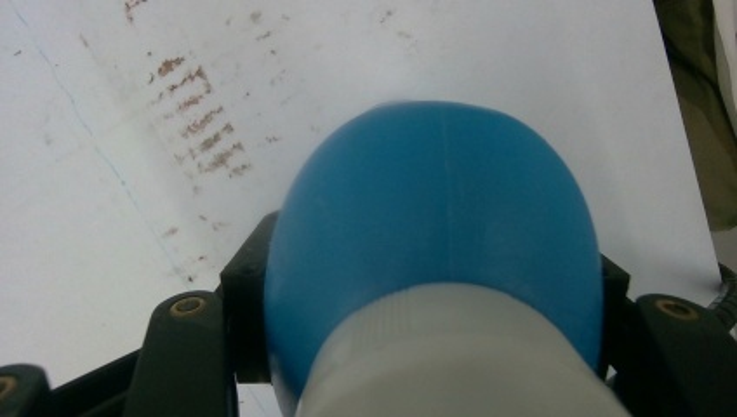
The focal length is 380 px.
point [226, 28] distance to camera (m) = 0.202
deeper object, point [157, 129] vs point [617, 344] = point [157, 129]
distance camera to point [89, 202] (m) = 0.226
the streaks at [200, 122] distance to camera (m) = 0.212
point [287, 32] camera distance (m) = 0.201
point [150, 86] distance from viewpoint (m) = 0.209
